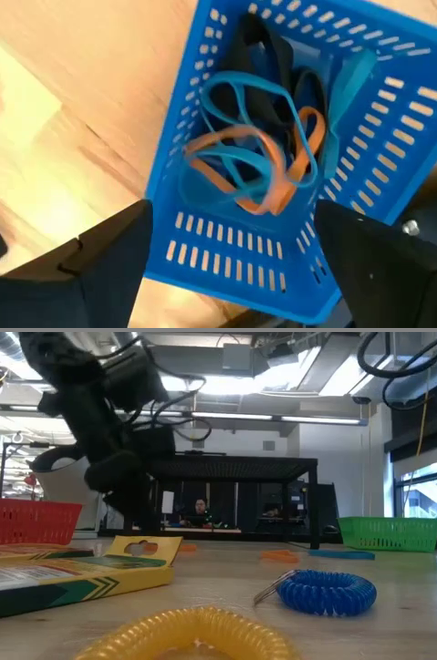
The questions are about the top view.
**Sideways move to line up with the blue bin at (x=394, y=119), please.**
Right: 8.1 centimetres

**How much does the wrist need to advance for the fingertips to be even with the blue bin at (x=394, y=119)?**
4.9 centimetres

